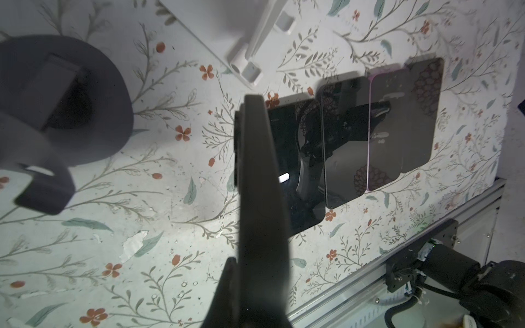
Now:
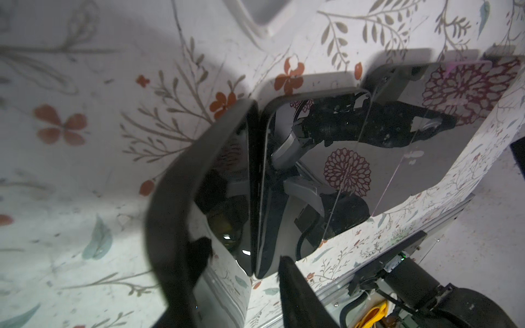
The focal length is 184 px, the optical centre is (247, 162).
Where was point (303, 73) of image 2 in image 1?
[278, 97]
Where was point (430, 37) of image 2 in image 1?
[351, 66]
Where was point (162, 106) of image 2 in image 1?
[217, 121]
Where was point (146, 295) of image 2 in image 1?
[212, 238]
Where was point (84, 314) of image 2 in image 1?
[180, 246]
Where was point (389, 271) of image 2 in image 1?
[423, 259]
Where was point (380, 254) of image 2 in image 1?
[407, 242]
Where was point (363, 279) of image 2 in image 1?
[396, 267]
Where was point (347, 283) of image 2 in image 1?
[382, 276]
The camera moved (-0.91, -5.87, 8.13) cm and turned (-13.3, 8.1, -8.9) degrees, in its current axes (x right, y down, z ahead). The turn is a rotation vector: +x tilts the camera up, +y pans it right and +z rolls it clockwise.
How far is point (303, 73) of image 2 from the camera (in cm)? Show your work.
In image 1: (278, 97)
Lens distortion: small
Corrected for the turn = (278, 97) rotated by (13.3, -8.1, 8.9) degrees = (268, 50)
Parallax in x = 268 − 303 = -35 px
Pixels from centre = 268 − 247 = 21 px
Depth = (focal length × move right − pixels from centre × move ahead) ÷ parallax = (184 × (-0.91) − 21 × 8.13) ÷ (-35) = (-167.44 − 170.73) ÷ (-35) = -338.17 ÷ (-35) = 9.7 cm
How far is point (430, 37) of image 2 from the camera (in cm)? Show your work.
In image 1: (351, 66)
Lens distortion: small, but non-square pixels can throw off triangulation
Depth ≈ 11.9 cm
